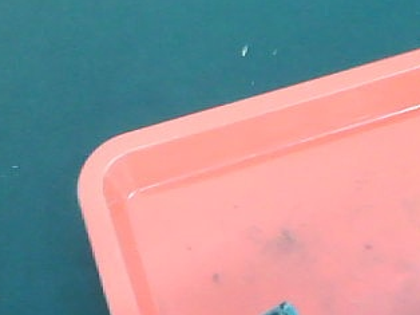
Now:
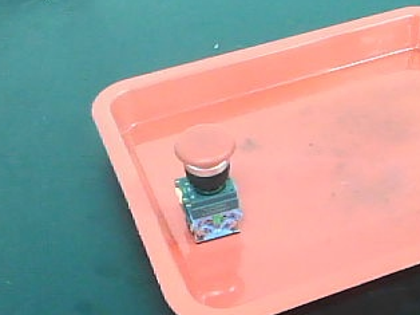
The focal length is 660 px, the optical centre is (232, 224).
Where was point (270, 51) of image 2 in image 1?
[321, 94]
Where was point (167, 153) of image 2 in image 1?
[177, 246]
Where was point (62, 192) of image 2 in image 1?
[38, 303]
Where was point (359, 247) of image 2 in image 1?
out of view
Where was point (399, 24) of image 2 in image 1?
out of view
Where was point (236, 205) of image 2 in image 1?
out of view
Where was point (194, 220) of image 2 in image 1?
out of view
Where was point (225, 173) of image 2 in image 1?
out of view
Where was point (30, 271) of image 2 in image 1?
out of view
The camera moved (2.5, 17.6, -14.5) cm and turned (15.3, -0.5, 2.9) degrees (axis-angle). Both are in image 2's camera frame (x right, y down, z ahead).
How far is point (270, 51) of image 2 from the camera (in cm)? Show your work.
Match in image 1: (321, 94)
Lens distortion: small
Corrected for the turn = (321, 94) rotated by (-15.3, 0.5, -2.9) degrees = (323, 267)
Disparity in y = 267 - 51 = 216 px
Pixels from centre = 267 - 224 = 43 px
Depth = (focal length · move down - pixels from centre · move ahead) / disparity = (660 · 17.6 - 43 · (-14.5)) / 216 = (11616 - (-623.5)) / 216 = 12239.5 / 216 = 56.7 cm
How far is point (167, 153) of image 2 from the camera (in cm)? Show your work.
Match in image 1: (177, 246)
Lens distortion: small
Corrected for the turn = (177, 246) rotated by (-15.3, 0.5, -2.9) degrees = (186, 431)
Disparity in y = 431 - 153 = 278 px
Pixels from centre = 431 - 224 = 207 px
Depth = (focal length · move down - pixels from centre · move ahead) / disparity = (660 · 17.6 - 207 · (-14.5)) / 278 = (11616 - (-3001.5)) / 278 = 14617.5 / 278 = 52.6 cm
